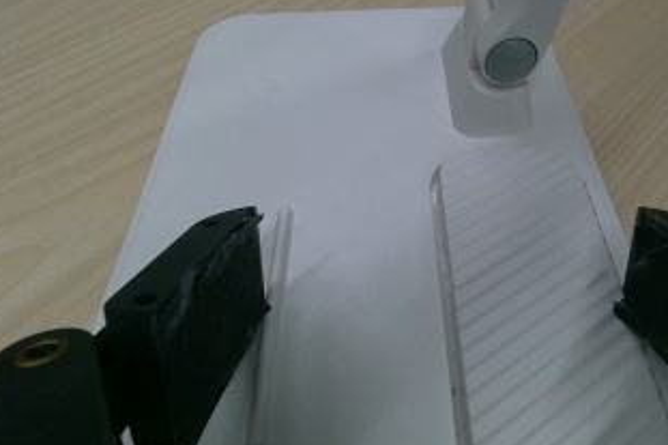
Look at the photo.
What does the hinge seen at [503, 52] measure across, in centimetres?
1.4cm
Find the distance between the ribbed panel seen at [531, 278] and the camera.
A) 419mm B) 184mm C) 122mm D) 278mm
C
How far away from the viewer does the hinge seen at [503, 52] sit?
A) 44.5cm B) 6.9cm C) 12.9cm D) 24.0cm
C
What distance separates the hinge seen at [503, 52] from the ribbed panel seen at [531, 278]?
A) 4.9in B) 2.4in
B
